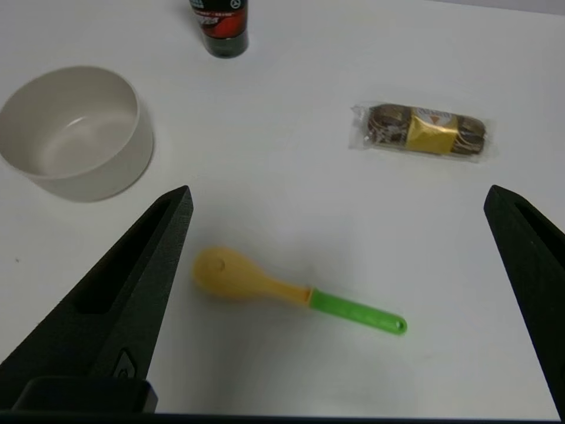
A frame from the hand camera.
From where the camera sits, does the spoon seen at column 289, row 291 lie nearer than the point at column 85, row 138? Yes.
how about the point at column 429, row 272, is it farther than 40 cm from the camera No.
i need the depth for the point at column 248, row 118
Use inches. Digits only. 15.1
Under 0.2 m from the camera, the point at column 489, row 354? No.
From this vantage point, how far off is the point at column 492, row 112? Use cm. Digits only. 38.5
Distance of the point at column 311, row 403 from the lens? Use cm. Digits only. 26.8
